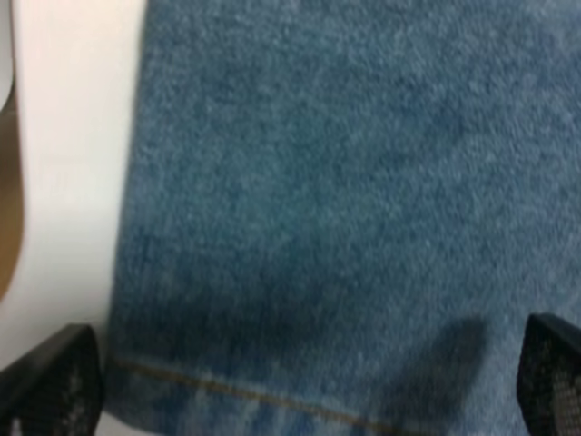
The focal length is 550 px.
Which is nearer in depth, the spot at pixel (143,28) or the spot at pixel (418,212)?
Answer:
It's the spot at pixel (143,28).
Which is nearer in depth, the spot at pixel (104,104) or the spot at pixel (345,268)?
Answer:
It's the spot at pixel (104,104).
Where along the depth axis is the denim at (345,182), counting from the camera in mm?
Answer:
Roughly 120 mm from the viewpoint.
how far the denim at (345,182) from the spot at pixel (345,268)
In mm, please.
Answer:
21 mm
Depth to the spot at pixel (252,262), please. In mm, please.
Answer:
123 mm, roughly.
